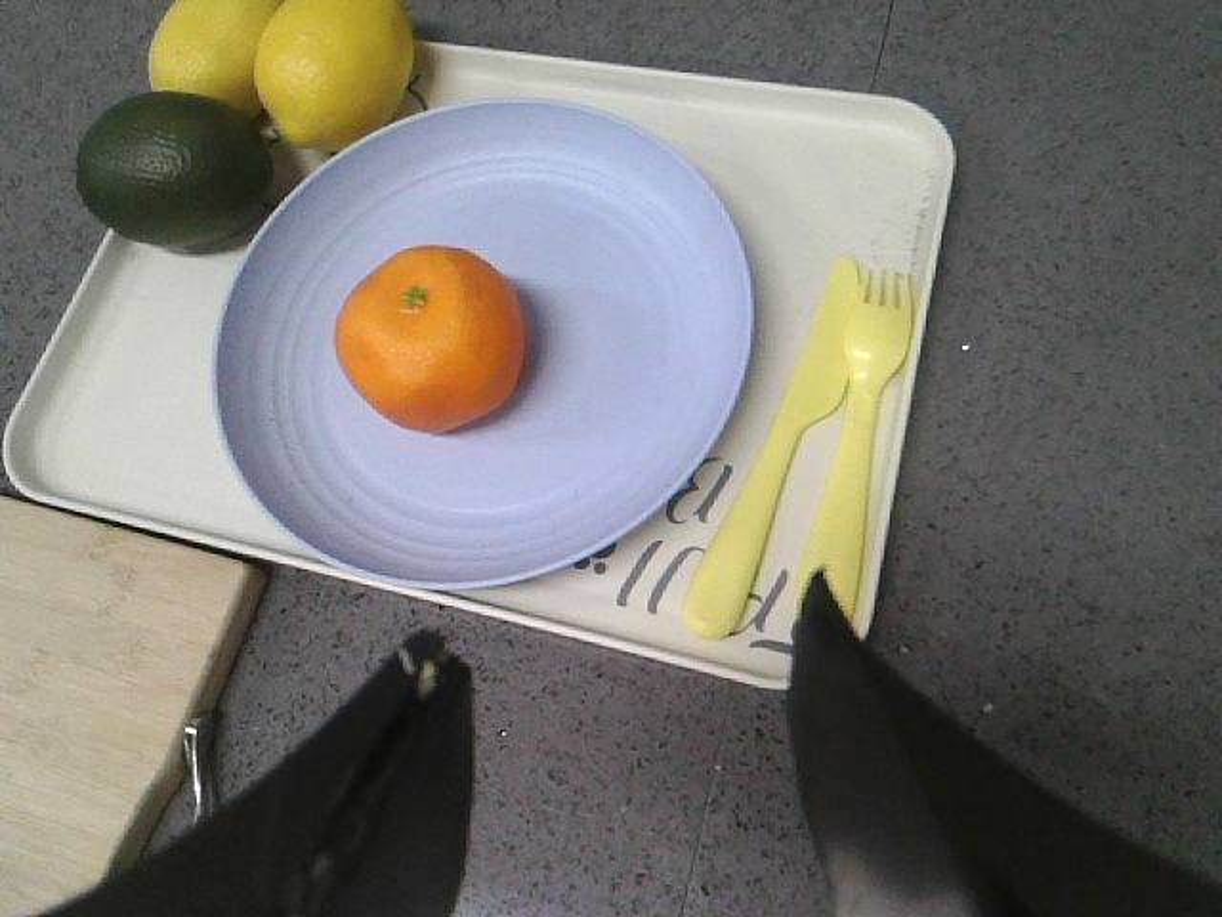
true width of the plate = 22.0cm
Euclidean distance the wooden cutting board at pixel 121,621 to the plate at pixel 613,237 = 25.5cm
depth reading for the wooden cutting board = 37.1cm
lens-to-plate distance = 41.7cm
